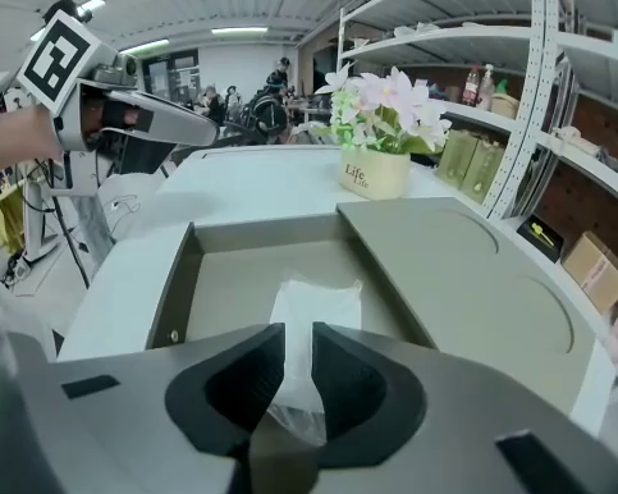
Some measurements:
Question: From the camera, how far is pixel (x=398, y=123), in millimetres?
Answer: 218

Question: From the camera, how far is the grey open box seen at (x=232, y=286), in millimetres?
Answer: 162

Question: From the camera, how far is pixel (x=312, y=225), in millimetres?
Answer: 196

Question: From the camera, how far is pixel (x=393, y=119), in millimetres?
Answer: 217

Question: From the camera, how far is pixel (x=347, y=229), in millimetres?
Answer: 203

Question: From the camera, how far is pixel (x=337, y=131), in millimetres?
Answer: 242

